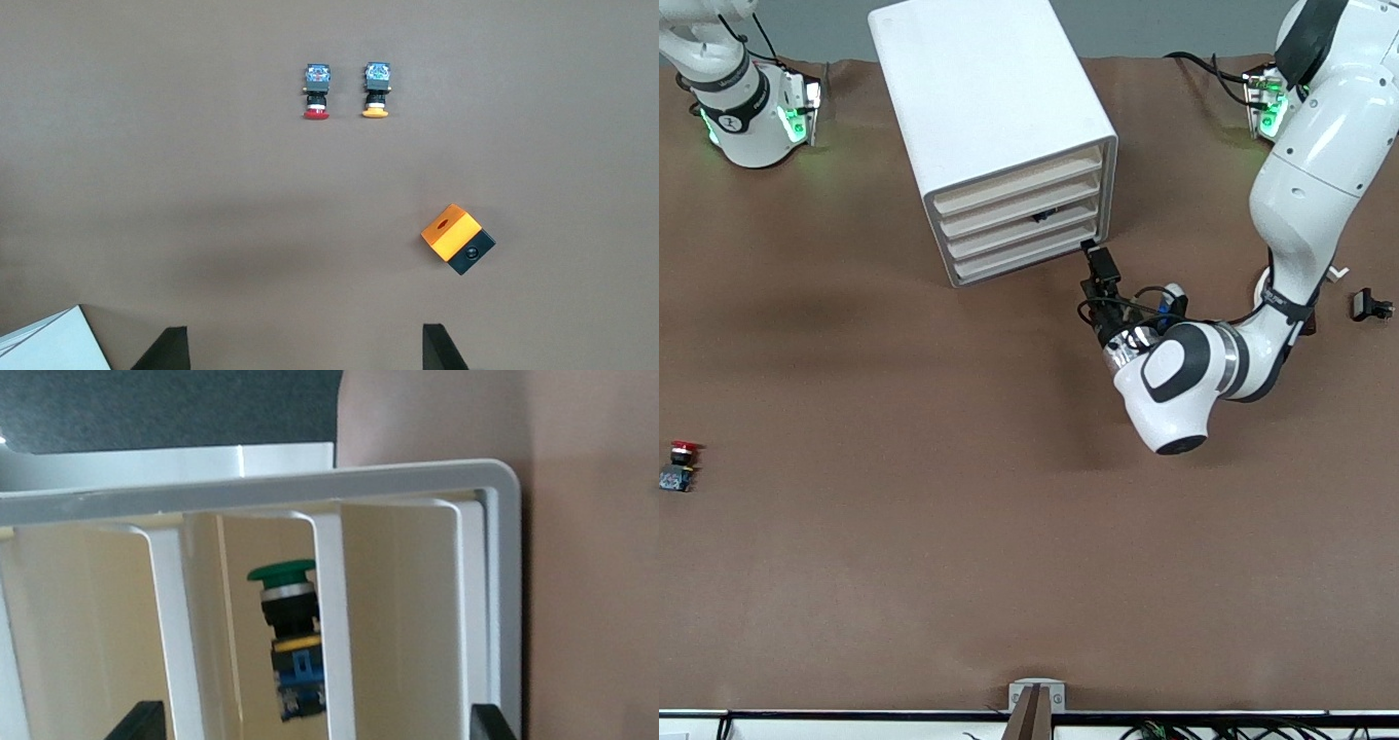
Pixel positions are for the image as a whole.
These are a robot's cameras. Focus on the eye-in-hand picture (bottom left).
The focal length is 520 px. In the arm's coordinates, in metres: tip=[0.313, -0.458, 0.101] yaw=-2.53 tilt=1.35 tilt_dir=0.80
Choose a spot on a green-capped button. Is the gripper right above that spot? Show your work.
Green-capped button: pixel (289, 640)
Spot straight below the gripper: (613, 684)
Offset right in the image ≈ -0.090 m
Offset up in the image ≈ -0.012 m (measured in the arm's xy plane; from this camera angle, the point appears above the landing spot)
Image right, in the arm's axes = (cos(yaw), sin(yaw)) = (cos(-2.53), sin(-2.53)) = (-0.819, -0.574)
Image up, in the arm's axes = (-sin(yaw), cos(yaw)) = (0.574, -0.819)
Move = offset right * image right + offset up * image up = -0.090 * (-0.819, -0.574) + (-0.012) * (0.574, -0.819) = (0.067, 0.061) m
Goal = tip + move = (0.313, -0.458) + (0.067, 0.061) = (0.380, -0.397) m
Length of the move = sqrt(0.067^2 + 0.061^2) = 0.091 m
Lined up (within 0.02 m)? 0.091 >= 0.02, so no
